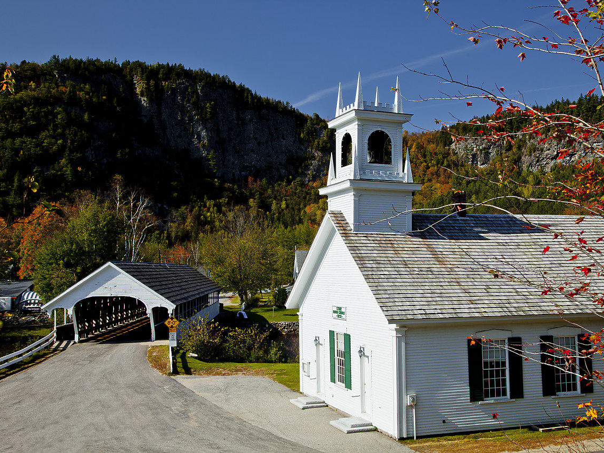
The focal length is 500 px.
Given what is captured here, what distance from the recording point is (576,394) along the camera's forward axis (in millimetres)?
13615

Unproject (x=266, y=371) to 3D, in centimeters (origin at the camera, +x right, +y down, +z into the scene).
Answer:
(-157, 641, 2196)

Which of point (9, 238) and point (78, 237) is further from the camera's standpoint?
point (9, 238)

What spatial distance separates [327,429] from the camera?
13.3 m

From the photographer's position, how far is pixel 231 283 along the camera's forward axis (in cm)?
5047

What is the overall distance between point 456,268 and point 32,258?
4970 centimetres

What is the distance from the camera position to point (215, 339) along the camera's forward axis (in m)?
24.8

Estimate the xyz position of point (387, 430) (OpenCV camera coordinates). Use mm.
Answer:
(2192, 5222, 12646)

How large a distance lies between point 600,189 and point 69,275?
131 ft

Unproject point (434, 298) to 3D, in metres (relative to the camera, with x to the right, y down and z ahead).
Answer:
(3.54, 1.91, 13.14)

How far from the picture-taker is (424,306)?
1277cm

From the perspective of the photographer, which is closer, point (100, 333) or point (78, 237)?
point (100, 333)

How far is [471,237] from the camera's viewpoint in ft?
53.2

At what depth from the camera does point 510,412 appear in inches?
513

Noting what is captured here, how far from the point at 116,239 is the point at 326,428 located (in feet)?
114

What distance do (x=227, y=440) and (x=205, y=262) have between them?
157ft

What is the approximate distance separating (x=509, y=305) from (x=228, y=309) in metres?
38.9

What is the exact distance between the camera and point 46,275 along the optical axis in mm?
38179

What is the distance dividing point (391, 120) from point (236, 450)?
10.8 meters

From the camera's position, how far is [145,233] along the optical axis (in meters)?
72.6

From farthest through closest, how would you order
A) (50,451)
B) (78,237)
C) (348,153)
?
(78,237), (348,153), (50,451)

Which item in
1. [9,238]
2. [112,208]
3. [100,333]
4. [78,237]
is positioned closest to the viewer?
[100,333]

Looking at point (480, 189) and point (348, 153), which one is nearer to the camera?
point (348, 153)
